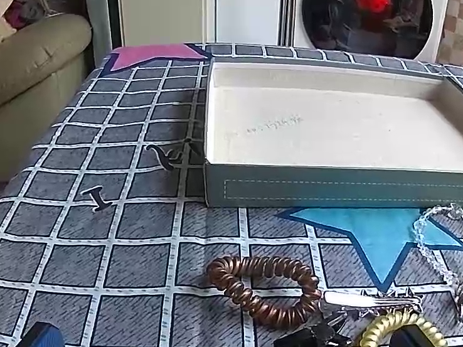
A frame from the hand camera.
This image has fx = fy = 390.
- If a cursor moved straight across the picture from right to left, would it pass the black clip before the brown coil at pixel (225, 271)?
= yes
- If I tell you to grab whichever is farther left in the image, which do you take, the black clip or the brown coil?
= the brown coil
